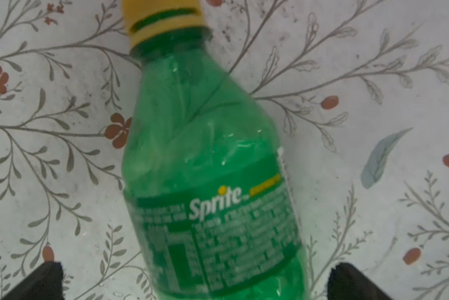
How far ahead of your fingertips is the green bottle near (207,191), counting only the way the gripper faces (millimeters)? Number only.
12
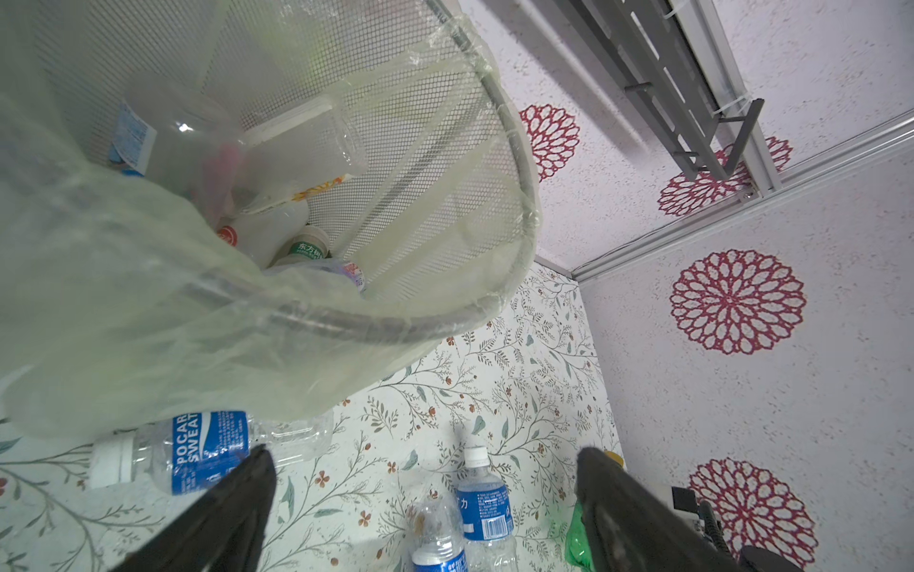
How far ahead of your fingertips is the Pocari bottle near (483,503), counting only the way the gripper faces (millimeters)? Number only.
157
